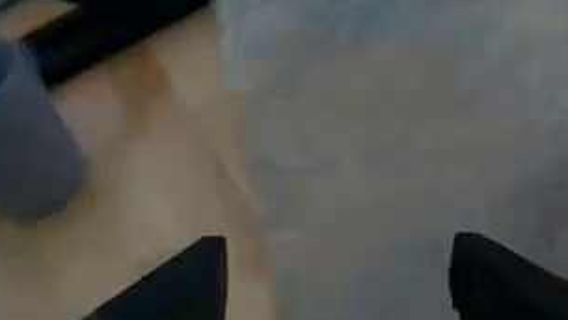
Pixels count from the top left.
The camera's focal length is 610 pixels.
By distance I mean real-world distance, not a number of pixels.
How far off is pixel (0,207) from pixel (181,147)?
12.8 cm.
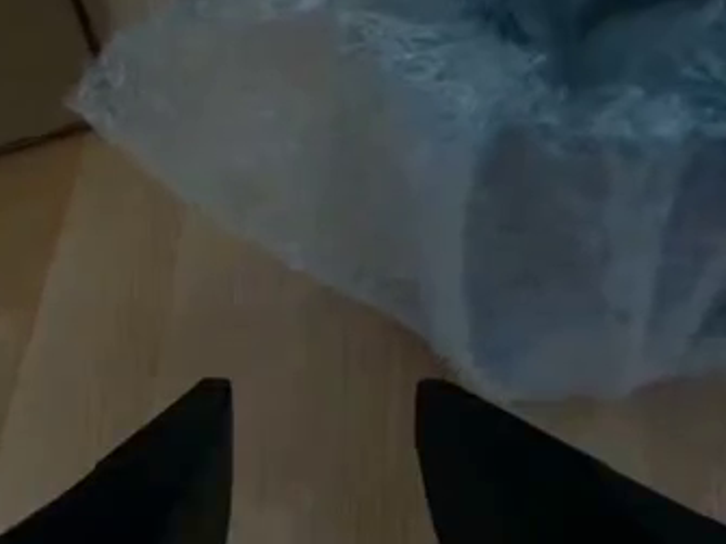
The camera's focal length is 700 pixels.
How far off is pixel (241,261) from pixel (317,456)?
7.1 cm.
